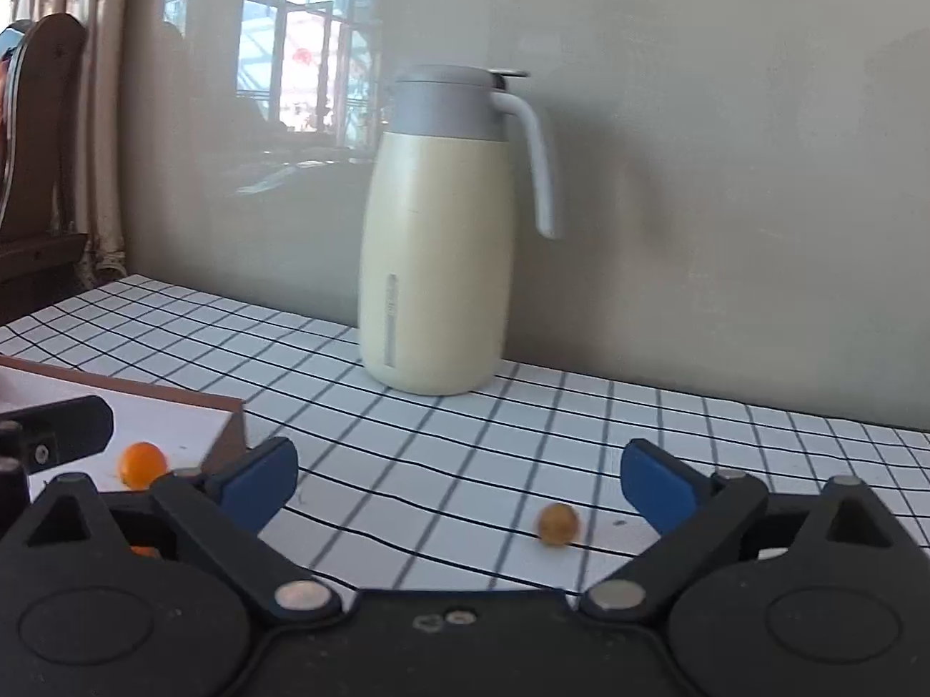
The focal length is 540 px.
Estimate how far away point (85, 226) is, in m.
0.657
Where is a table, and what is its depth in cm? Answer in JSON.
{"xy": [797, 462], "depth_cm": 37.9}
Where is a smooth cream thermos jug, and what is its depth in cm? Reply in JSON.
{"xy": [439, 254], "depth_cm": 41.3}
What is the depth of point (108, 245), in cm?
67.9
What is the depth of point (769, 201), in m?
0.444
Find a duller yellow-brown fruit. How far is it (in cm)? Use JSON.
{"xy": [557, 524], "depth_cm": 28.7}
